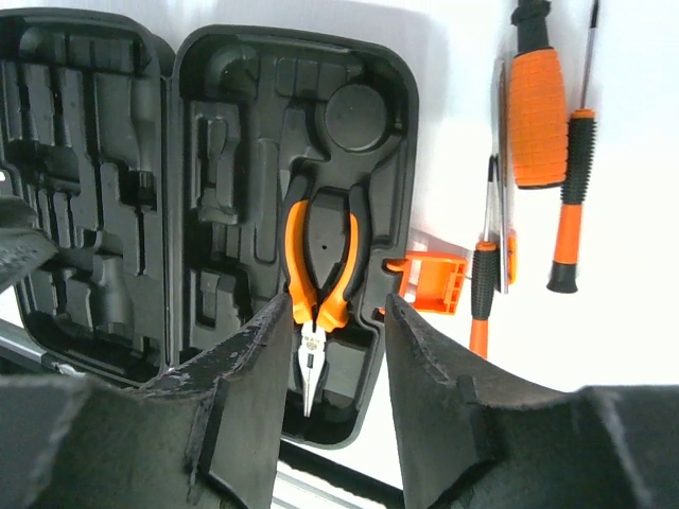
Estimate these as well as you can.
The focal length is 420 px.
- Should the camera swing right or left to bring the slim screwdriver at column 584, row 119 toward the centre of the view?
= right
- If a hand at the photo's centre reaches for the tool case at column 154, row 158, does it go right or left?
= left
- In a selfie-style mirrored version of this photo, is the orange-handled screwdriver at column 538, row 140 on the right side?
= no
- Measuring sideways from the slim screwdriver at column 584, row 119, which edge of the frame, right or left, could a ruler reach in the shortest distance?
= right
